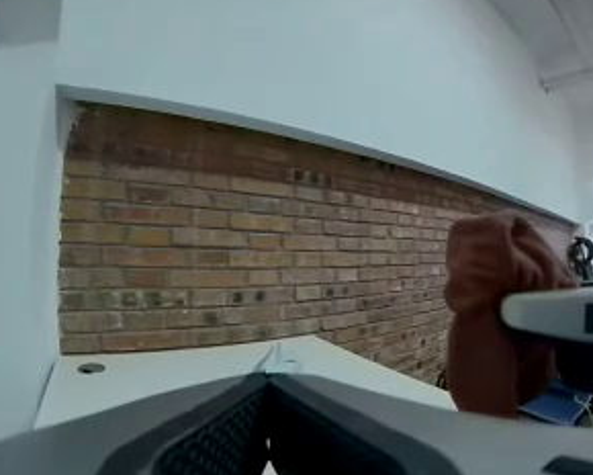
The cloth at pixel (491, 301) is how far from the camera?
[a] 75.0 cm
[b] 39.9 cm
[c] 11.3 cm
[d] 21.3 cm
-> [d] 21.3 cm
The brick wall at pixel (223, 244) is how far from the camera?
[a] 54.7 cm
[b] 158.6 cm
[c] 32.1 cm
[d] 93.1 cm
-> [d] 93.1 cm
The point at (317, 199) is how far from the camera?
[a] 114.3 cm
[b] 194.5 cm
-> [a] 114.3 cm
The point at (313, 46) is how far from the camera?
[a] 197.3 cm
[b] 402.4 cm
[c] 820.6 cm
[d] 96.7 cm
-> [d] 96.7 cm
The point at (189, 136) is how far from the camera?
[a] 87.3 cm
[b] 41.3 cm
-> [a] 87.3 cm
The point at (62, 205) is how far from the camera?
[a] 67.8 cm
[b] 48.0 cm
[c] 95.7 cm
-> [a] 67.8 cm
